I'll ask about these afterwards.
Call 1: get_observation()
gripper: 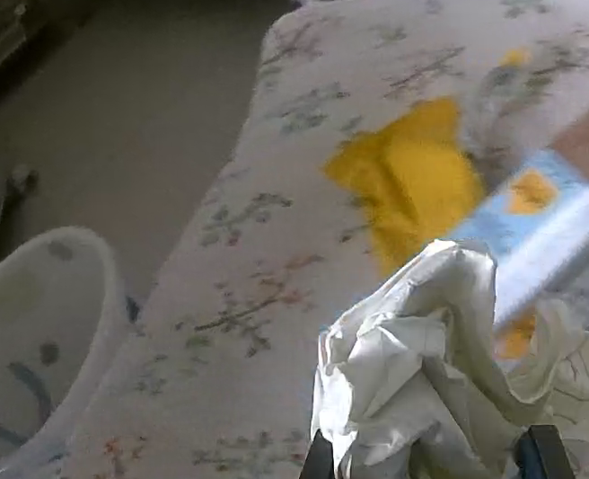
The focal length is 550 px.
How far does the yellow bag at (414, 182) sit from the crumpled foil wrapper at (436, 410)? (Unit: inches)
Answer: 7.0
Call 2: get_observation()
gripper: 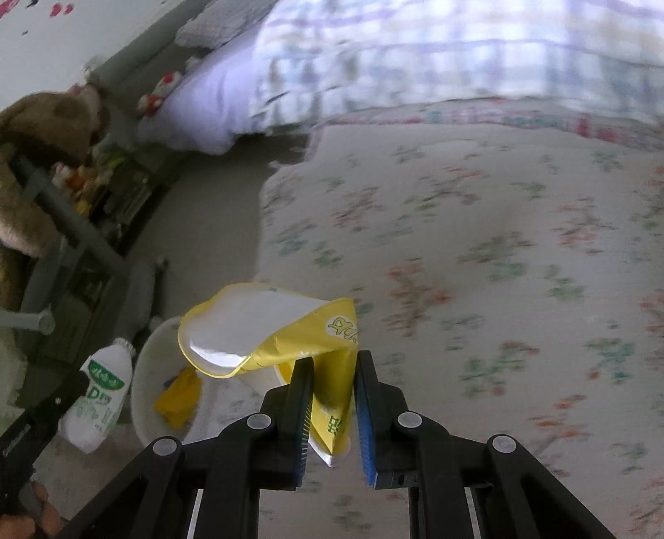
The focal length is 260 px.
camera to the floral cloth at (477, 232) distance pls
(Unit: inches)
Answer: 6.9
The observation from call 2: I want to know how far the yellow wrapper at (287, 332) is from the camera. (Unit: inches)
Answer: 3.8
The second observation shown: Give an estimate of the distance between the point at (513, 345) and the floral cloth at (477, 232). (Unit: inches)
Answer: 3.3
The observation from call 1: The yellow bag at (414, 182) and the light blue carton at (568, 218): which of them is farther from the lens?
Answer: yellow bag
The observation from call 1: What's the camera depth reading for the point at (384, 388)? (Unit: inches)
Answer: 4.0
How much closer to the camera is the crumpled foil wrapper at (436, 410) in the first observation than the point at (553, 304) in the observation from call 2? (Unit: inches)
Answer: 1.3
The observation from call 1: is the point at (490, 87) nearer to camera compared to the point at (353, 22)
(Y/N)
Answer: Y
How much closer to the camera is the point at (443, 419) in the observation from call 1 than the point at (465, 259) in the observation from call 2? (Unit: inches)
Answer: 3.0
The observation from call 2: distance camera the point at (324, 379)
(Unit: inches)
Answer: 4.0
